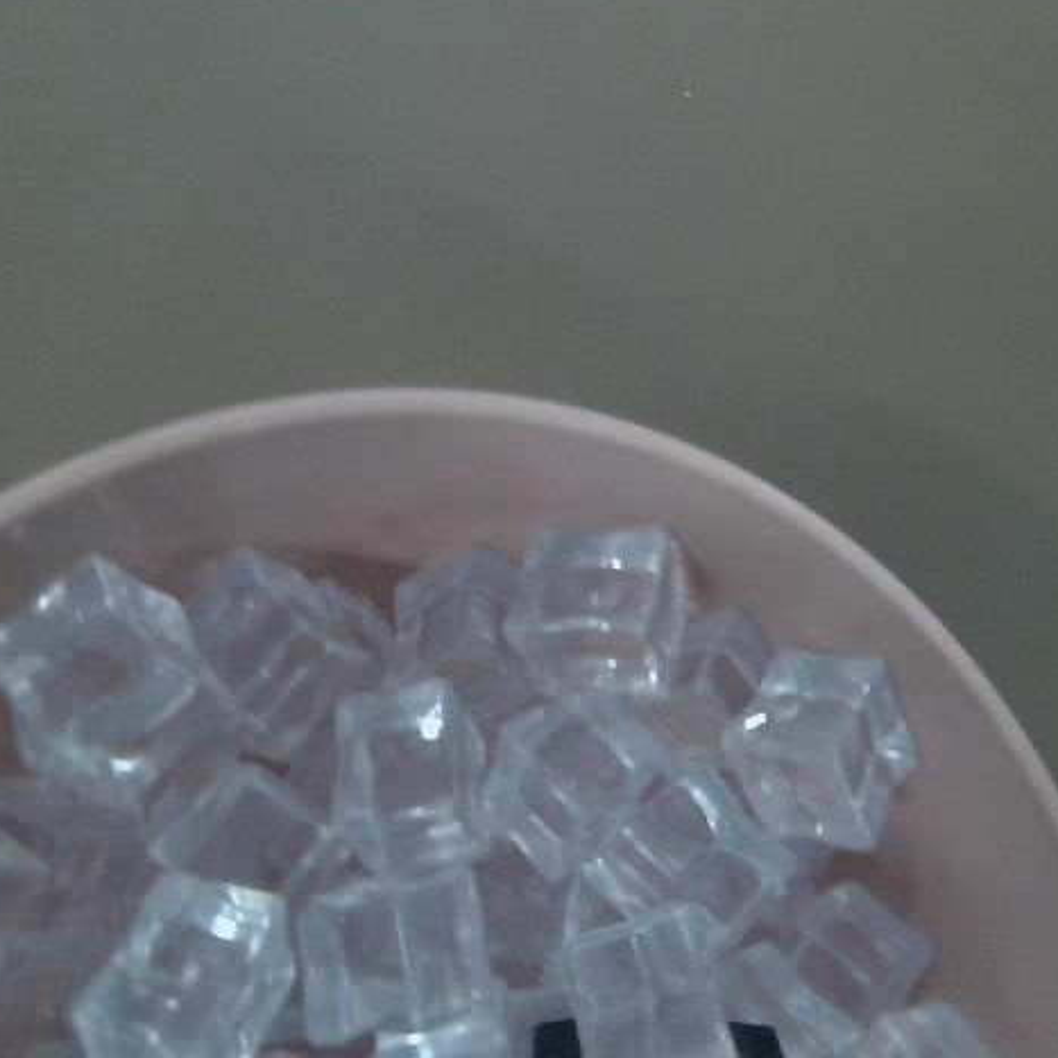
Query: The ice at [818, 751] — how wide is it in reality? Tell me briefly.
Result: 1.1 inches, roughly.
